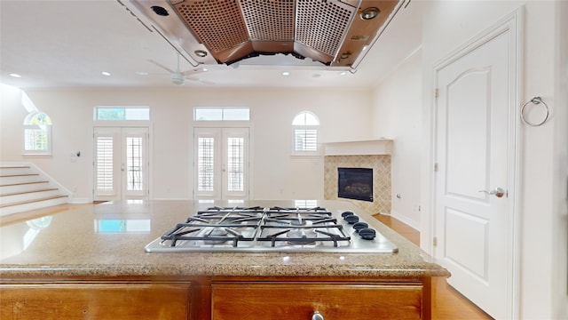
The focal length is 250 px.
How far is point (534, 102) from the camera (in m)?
1.450
